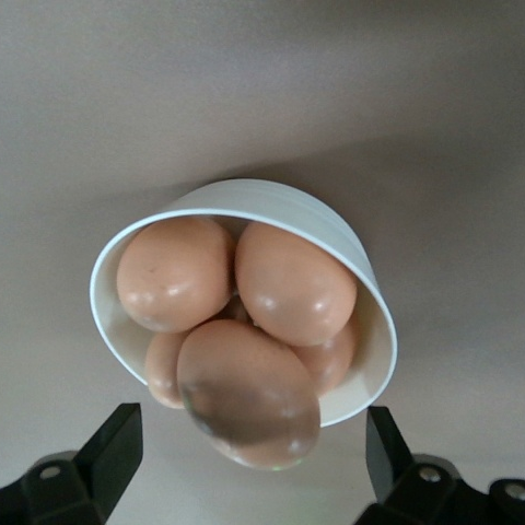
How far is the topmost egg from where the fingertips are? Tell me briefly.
About 2.3 centimeters straight-line.
